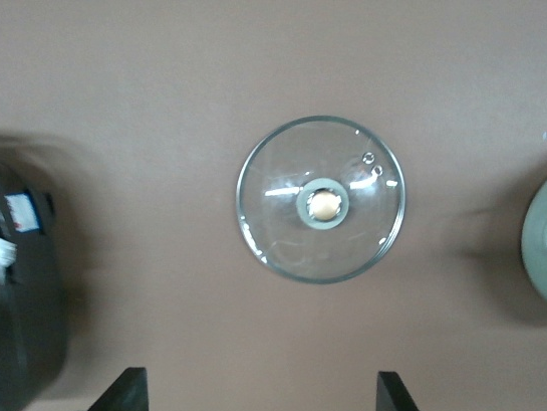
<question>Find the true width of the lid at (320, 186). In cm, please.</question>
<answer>About 24.1 centimeters</answer>
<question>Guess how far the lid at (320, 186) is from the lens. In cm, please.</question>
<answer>About 55.4 centimeters</answer>
